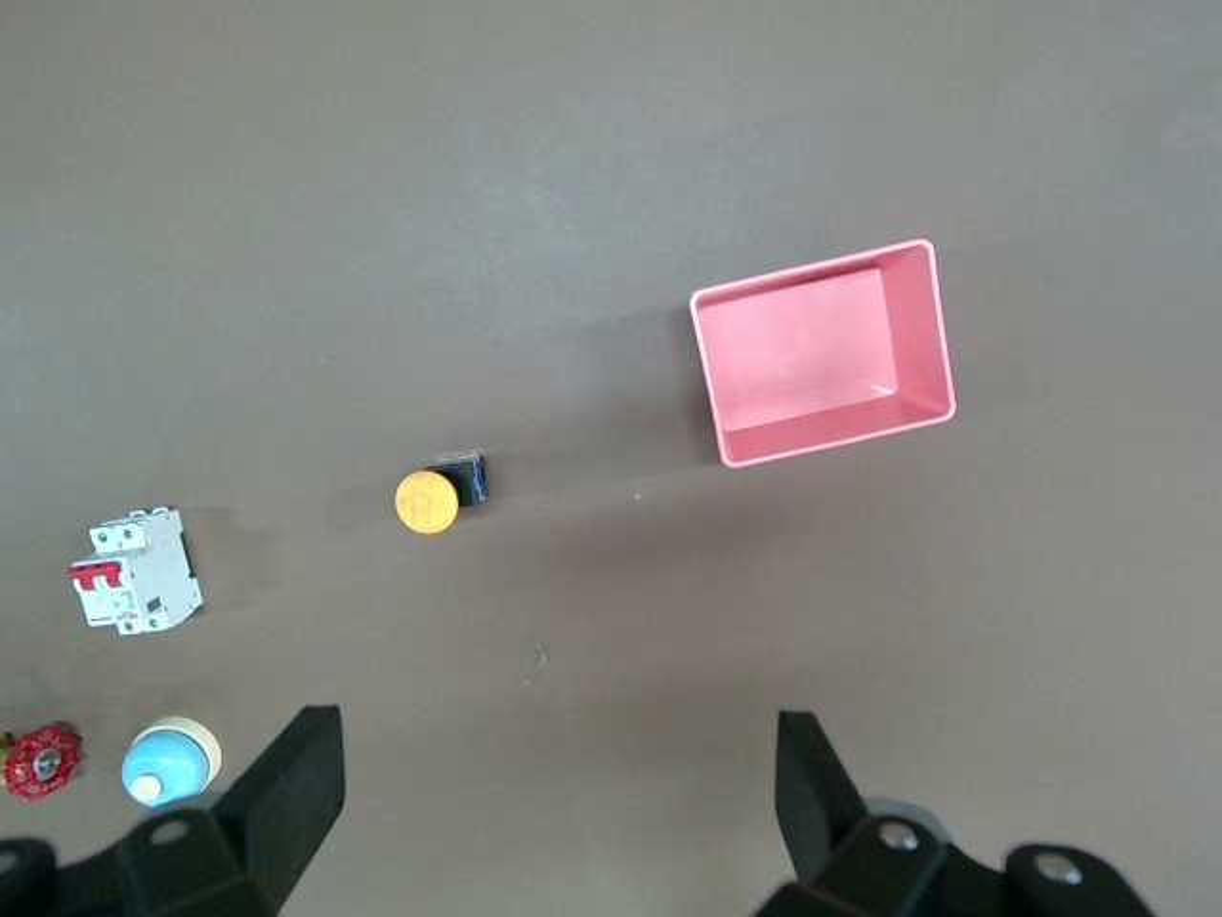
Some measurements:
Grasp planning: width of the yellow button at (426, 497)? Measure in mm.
Approximately 37 mm.
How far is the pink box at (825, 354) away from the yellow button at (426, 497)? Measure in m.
Approximately 0.281 m.
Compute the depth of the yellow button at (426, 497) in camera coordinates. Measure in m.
Approximately 0.445 m.
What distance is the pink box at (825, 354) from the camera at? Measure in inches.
Approximately 19.9 in.
